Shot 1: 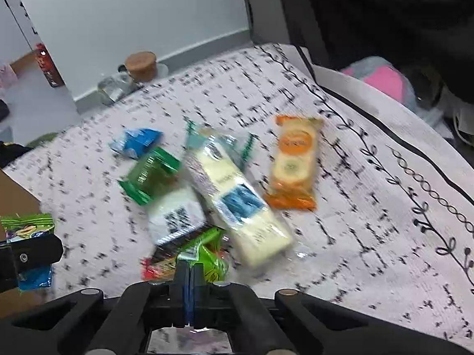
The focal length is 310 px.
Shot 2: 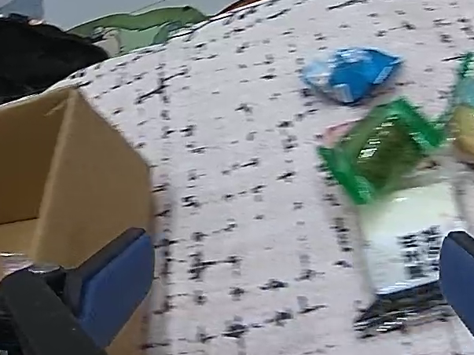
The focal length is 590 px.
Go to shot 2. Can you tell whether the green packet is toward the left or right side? right
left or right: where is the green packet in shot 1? left
